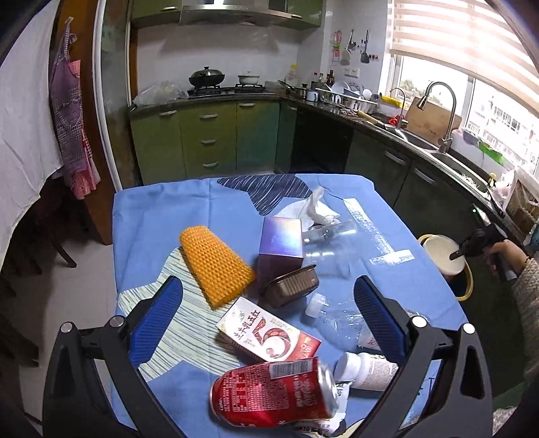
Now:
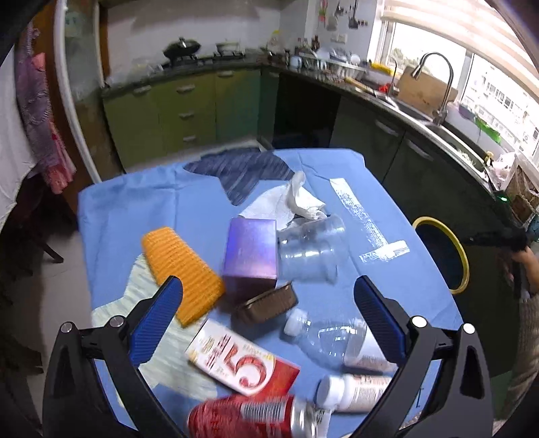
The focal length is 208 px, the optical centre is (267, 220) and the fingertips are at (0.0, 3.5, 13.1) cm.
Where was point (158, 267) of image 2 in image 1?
[194, 256]
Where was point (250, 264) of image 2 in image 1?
[283, 247]
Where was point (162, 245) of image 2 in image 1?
[198, 239]
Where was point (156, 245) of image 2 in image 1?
[193, 239]
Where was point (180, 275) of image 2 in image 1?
[213, 263]
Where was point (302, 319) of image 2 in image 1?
[321, 302]
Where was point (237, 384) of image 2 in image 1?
[263, 353]
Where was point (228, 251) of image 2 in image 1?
[263, 238]
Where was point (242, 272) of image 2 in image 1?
[276, 252]
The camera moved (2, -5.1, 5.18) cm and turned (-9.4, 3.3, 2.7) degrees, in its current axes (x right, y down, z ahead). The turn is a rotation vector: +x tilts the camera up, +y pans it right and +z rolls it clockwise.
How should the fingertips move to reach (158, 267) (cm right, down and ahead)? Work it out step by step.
Same point in image 1: (194, 256)
Lens distortion: too large to triangulate
Depth by eye ≈ 24.3 cm
Right of the camera ≈ -14.4 cm
Down from the camera ≈ 6.2 cm
Offset = (right, down, depth) − fingertips = (-14.4, 6.2, 24.3) − (0.0, 3.5, 13.1) = (-14.4, 2.7, 11.2) cm
Would the fingertips close on that exact spot? no
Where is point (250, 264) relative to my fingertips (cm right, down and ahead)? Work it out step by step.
Same point in image 1: (283, 247)
Lens distortion: small
With the camera's turn undone = (283, 247) rotated by (9.4, -3.3, -2.7) degrees = (271, 212)
Shift in y = 212 − 264 = -52 px
Pixels from centre = 212 − 220 = -8 px
Depth = (focal length × move down − pixels from centre × move ahead) ÷ shift = (208 × (-5.1) − (-8) × 5.18) ÷ (-52) = (-1060.8 − (-41.44)) ÷ (-52) = -1019.36 ÷ (-52) = 19.6 cm
Right of the camera = (x − centre x) × depth ÷ focal length = (250 − 267) × 19.6 ÷ 208 = -1.6 cm
Down from the camera = (y − centre y) × depth ÷ focal length = (264 − 220) × 19.6 ÷ 208 = 4.1 cm
Offset = (right, down, depth) − fingertips = (-1.6, 4.1, 19.6) − (0.0, 3.5, 13.1) = (-1.6, 0.6, 6.5) cm
Would the fingertips close on that exact spot? no
